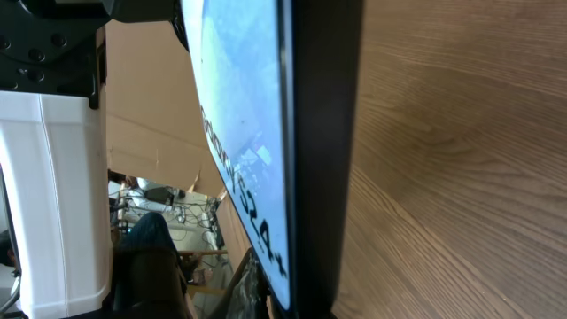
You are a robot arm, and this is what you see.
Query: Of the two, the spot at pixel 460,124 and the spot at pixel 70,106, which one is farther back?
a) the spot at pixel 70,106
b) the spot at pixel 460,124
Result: b)
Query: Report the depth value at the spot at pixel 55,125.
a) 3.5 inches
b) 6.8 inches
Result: b)
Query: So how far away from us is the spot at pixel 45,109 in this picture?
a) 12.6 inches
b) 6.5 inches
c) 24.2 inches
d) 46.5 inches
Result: b)
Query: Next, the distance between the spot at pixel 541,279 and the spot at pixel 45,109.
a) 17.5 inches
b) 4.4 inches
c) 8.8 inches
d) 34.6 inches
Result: a)
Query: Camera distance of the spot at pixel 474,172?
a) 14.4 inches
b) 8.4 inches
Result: a)
